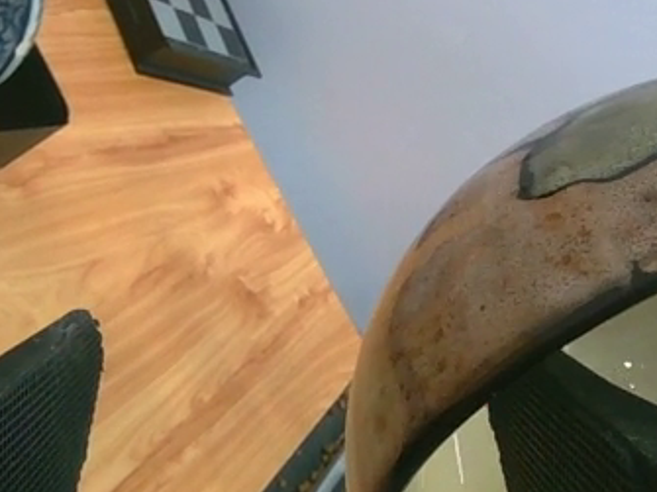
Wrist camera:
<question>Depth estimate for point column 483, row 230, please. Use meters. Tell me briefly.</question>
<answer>In this image, the depth of point column 483, row 230 is roughly 0.117m.</answer>
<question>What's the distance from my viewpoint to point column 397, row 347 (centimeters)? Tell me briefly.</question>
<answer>In this image, the depth of point column 397, row 347 is roughly 12.0cm.</answer>
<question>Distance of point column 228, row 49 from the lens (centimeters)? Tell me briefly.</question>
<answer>The z-distance from the camera to point column 228, row 49 is 77.5cm.</answer>
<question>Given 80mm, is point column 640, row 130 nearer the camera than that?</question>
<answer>No.</answer>
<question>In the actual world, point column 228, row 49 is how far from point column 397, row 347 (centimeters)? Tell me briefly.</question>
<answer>Between point column 228, row 49 and point column 397, row 347, the distance is 69.2cm.</answer>
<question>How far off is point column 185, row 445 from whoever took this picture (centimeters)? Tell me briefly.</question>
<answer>From where the picture was taken, point column 185, row 445 is about 52.7cm away.</answer>
